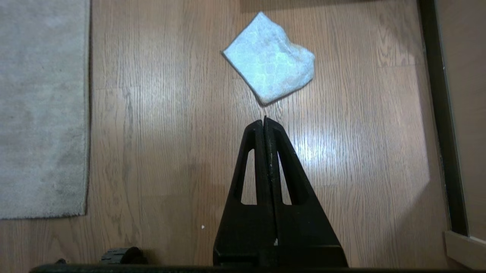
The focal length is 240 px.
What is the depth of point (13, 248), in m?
0.65
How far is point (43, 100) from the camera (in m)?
0.68
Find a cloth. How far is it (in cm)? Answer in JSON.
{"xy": [270, 57], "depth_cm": 63.6}
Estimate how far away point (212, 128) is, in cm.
64.5
